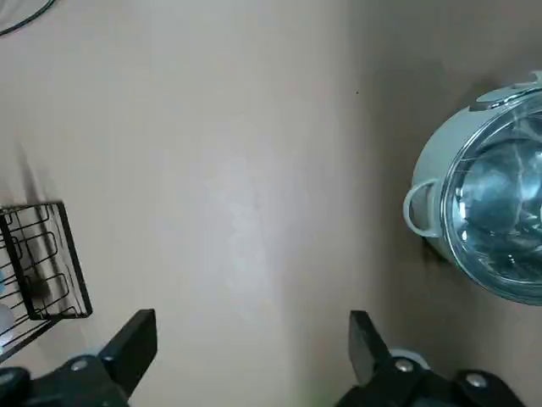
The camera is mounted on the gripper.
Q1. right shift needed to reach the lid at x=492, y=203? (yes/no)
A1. Yes

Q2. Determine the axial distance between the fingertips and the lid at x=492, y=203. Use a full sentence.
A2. Counting only the direction the gripper points, the lid at x=492, y=203 is ahead of the jaw tips by 12 inches.

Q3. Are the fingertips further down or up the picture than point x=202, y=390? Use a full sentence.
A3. In the picture, the fingertips appear further up.

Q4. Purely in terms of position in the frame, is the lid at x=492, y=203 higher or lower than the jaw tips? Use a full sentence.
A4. The lid at x=492, y=203 is higher in the frame.

